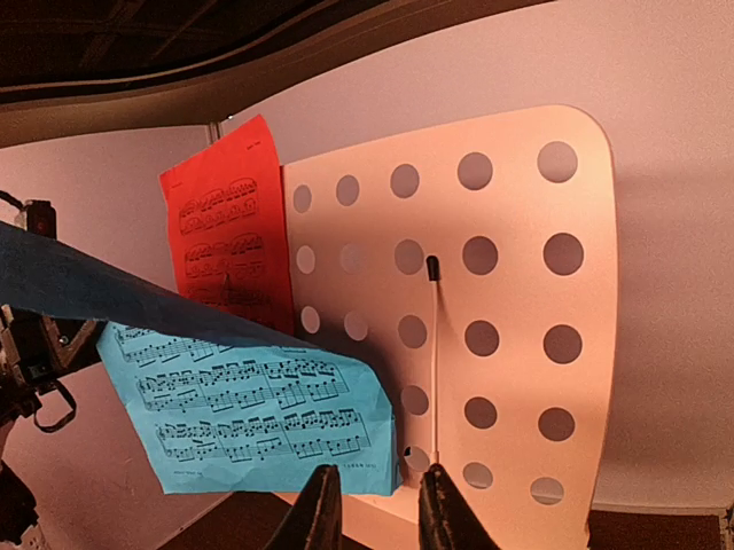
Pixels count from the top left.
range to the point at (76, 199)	61.9 centimetres.
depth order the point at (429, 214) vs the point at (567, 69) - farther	The point at (567, 69).
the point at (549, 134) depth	16.0 centimetres.
